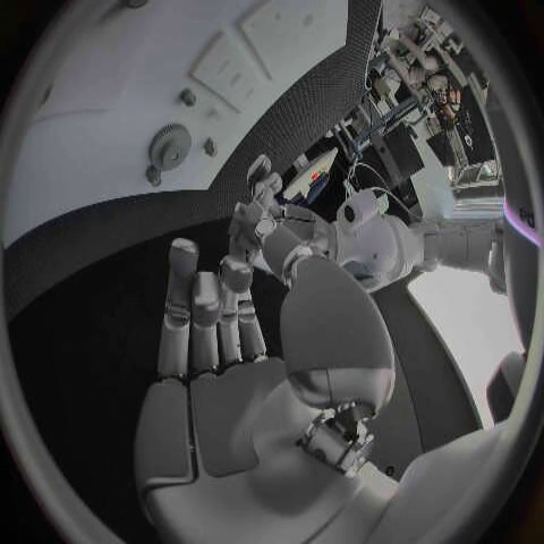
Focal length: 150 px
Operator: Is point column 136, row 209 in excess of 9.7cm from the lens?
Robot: Yes
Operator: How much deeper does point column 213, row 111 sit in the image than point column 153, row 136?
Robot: 3.5cm
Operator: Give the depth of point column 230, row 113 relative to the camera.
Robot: 18.3cm
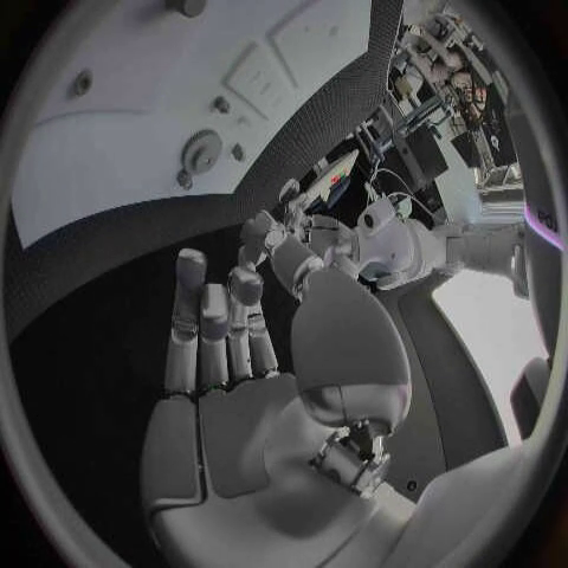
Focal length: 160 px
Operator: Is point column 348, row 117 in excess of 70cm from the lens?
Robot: No
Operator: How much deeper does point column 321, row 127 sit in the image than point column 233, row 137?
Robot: 13.3cm
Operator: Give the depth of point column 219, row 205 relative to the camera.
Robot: 34.8cm
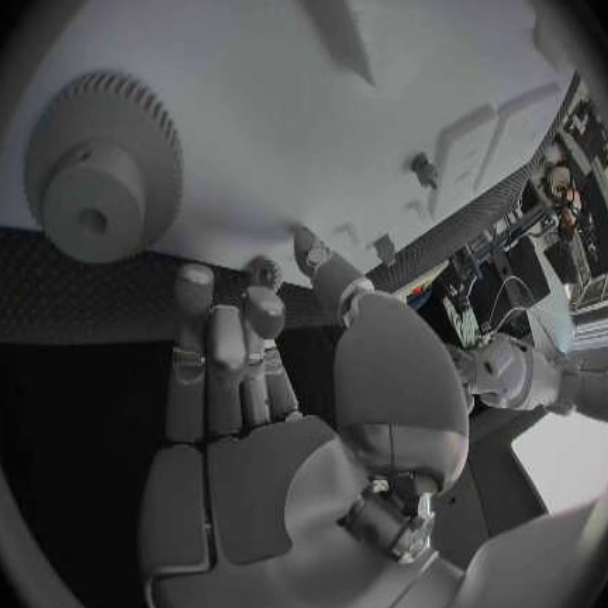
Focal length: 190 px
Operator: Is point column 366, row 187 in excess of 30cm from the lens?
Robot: No
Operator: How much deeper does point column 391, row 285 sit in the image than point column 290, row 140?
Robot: 40.0cm
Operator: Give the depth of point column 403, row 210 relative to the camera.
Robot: 15.4cm
